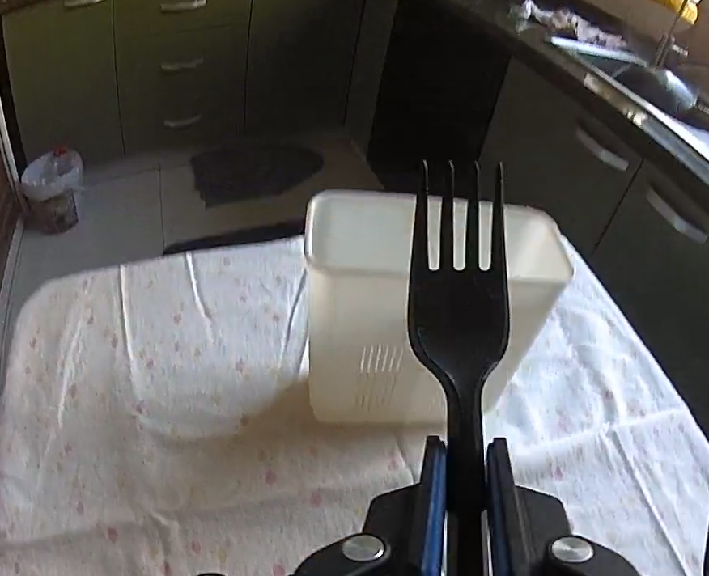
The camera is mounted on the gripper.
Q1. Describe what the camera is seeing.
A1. A gripper is holding a black fork upright in front of a white plastic container on a table with a flowered cloth, with kitchen cabinets and a sink behind.

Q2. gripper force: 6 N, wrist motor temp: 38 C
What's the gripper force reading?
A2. 6 N

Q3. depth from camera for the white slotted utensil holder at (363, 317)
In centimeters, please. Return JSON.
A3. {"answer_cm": 26.2}

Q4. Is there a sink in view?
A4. Yes, there's a sink in the counter at the top right.

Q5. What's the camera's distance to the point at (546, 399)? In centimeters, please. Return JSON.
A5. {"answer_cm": 38.2}

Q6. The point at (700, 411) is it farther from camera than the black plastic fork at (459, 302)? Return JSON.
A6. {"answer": true}

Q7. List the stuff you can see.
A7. A black fork, gripper jaws, a white container, a flowered tablecloth, cabinets, a sink, a dark floor mat and a small bin with a bag in it.

